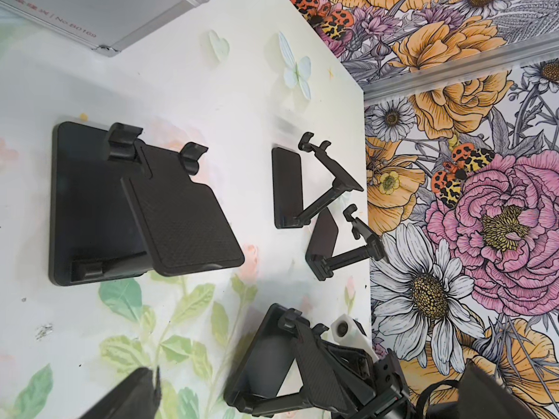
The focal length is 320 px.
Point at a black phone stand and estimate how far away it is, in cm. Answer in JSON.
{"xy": [137, 219], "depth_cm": 18.6}
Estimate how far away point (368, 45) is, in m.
0.70
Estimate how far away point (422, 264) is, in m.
0.79
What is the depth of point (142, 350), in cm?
27.7
